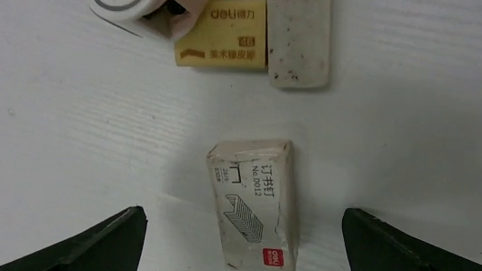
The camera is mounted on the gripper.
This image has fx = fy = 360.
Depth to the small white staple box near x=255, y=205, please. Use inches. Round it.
5 in
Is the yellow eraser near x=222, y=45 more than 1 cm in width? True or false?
True
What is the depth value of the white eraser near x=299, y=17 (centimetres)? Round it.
11 cm
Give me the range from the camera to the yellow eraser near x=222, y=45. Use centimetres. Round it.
12 cm
